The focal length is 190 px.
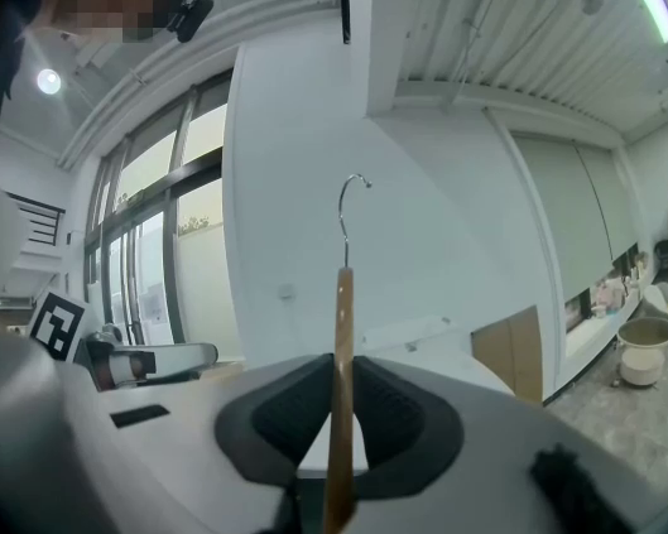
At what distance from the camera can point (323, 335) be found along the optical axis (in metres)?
1.068

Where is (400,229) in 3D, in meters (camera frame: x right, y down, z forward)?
(0.398, -0.226, 1.078)

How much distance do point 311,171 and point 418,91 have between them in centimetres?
105.1

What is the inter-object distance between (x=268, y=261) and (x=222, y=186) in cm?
68.2

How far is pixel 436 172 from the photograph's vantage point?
3.582ft

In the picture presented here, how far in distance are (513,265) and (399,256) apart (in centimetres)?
84.1

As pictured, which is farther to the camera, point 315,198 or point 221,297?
point 221,297

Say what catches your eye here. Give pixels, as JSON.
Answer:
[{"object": "hanger", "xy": [340, 354]}]

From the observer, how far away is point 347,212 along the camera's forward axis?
3.660 feet

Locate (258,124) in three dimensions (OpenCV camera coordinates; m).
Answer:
(-0.619, -1.128, 1.253)

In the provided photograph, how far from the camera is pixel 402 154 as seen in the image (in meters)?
1.123

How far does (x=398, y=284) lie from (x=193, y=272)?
1.696m

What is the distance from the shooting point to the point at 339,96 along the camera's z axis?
1.214 meters

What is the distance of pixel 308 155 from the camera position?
1178 mm

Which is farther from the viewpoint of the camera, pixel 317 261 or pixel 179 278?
pixel 179 278

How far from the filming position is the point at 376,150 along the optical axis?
44.86 inches

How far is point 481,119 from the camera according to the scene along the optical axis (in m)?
1.106

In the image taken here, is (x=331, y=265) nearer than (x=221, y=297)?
Yes
